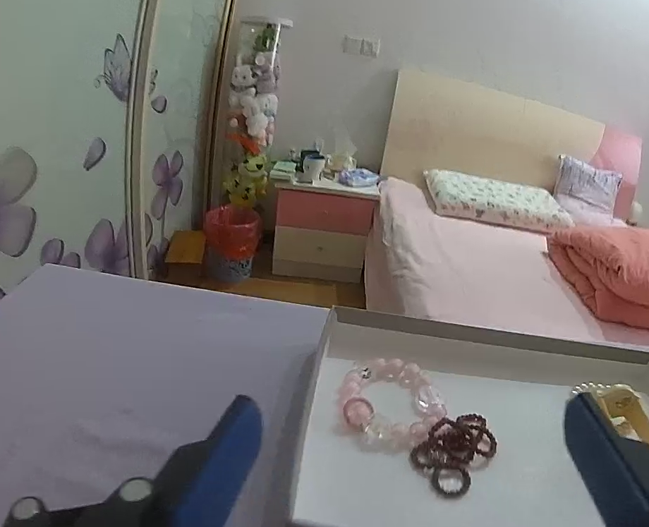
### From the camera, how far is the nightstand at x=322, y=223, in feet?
6.5

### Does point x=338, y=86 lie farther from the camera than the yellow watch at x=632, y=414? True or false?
true

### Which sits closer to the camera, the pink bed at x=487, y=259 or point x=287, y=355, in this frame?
point x=287, y=355

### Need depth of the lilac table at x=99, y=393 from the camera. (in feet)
0.9

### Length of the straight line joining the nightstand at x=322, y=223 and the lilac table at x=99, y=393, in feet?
5.7

